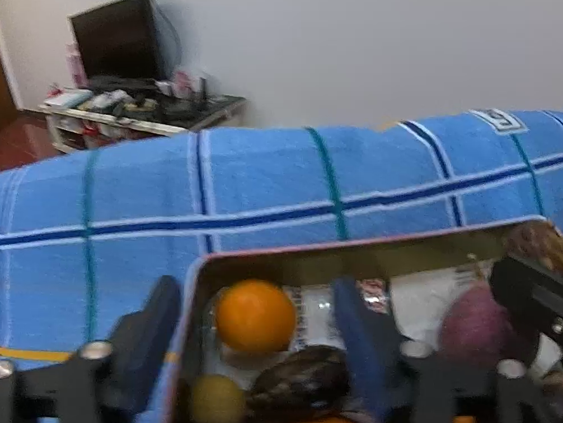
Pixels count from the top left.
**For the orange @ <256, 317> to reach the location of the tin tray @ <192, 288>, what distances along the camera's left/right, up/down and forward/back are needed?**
left 2.8 centimeters, up 1.2 centimeters, forward 0.2 centimeters

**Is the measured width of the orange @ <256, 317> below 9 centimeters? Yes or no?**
yes

